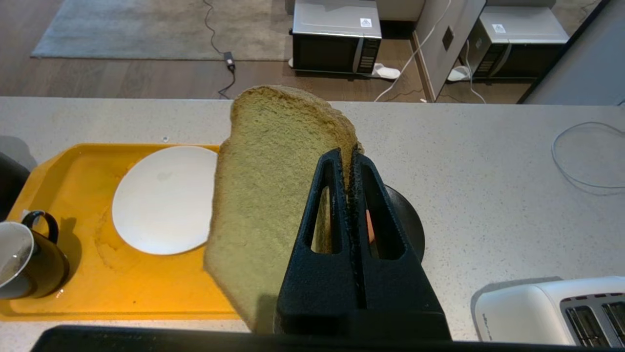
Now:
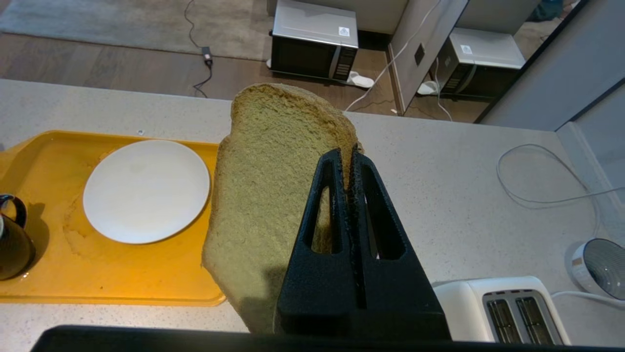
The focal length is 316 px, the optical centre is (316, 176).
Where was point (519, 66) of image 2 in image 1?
[562, 41]
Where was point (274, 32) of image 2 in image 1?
[294, 30]
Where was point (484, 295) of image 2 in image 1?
[562, 301]
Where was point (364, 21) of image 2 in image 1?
[386, 11]
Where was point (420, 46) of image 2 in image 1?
[448, 29]
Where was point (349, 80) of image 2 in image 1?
[374, 72]
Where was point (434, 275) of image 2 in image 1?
[487, 276]
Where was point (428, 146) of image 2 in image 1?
[470, 133]
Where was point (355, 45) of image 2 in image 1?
[378, 35]
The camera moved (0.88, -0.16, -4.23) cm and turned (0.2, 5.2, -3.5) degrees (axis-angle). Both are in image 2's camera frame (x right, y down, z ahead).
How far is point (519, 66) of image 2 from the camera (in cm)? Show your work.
In image 1: (562, 41)
Lens distortion: small
Corrected for the turn = (562, 41) rotated by (-0.2, -5.2, 3.5) degrees = (526, 64)
Shift in x = 526 - 519 = 7 px, too small to triangulate
Depth ≈ 194.1 cm
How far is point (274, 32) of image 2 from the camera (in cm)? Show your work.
In image 1: (294, 30)
Lens distortion: small
Corrected for the turn = (294, 30) rotated by (-0.2, -5.2, 3.5) degrees = (274, 28)
Shift in y = 28 - 32 = -4 px, too small to triangulate
Depth ≈ 169.6 cm
